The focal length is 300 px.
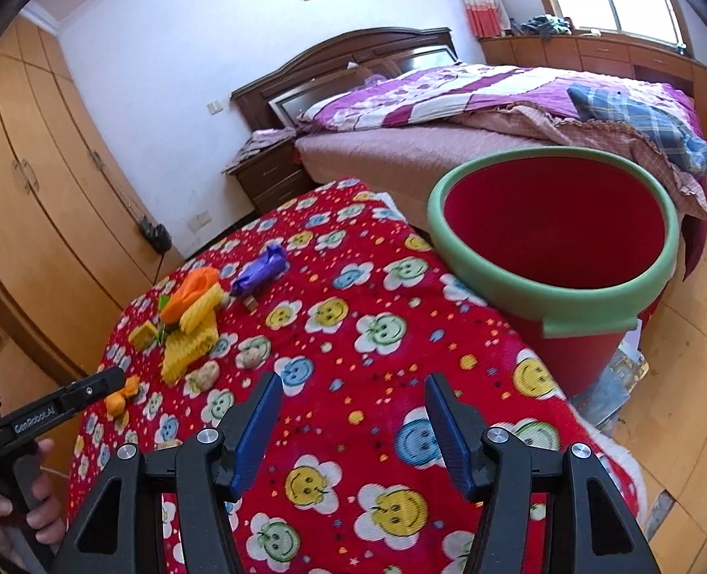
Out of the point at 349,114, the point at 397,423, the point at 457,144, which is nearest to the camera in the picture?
the point at 397,423

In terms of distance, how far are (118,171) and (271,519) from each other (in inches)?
84.30

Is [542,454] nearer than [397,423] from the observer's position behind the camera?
Yes

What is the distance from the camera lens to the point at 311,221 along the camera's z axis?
1.306 feet

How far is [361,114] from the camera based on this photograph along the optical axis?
1.36m

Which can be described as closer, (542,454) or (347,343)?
(542,454)

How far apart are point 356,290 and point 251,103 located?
2.06 meters

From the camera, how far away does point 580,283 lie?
0.33 m

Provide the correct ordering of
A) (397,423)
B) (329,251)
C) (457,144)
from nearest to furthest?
(397,423), (329,251), (457,144)

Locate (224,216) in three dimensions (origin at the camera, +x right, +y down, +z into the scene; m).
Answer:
(-0.938, -0.521, 1.975)

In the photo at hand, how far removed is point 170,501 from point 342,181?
19.29 inches

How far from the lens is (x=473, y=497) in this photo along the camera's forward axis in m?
0.06

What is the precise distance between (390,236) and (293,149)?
1678 millimetres

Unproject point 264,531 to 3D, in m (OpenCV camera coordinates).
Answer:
(-0.053, 0.142, 0.125)

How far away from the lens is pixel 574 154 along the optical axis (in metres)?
0.25

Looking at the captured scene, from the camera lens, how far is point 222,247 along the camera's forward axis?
479 millimetres

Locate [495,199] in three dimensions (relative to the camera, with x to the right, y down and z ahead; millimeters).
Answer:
(171, -108, 320)

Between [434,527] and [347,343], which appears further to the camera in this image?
[347,343]

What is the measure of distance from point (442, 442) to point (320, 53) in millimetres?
2432

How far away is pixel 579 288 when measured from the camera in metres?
0.33

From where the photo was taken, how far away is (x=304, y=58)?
1672mm

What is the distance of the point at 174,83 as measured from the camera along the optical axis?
1379 mm

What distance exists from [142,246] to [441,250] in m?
1.62
